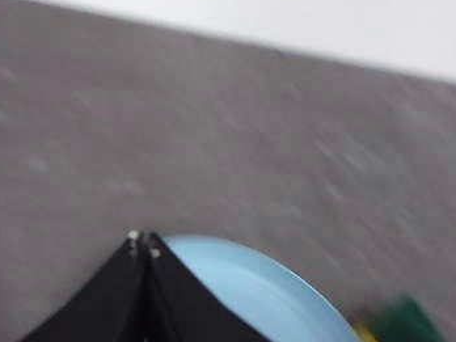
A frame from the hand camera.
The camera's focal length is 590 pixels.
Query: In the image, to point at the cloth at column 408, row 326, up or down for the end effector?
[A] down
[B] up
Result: [A]
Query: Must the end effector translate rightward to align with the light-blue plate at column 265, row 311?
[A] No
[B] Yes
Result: [B]
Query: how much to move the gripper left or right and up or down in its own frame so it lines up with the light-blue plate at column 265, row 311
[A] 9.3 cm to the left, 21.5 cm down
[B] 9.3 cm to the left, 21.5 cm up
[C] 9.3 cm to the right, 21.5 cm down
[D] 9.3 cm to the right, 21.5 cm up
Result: [C]
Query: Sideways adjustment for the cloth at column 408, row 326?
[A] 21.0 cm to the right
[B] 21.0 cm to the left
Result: [A]
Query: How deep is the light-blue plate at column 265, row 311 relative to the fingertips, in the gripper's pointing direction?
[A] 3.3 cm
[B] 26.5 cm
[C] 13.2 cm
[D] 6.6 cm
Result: [B]
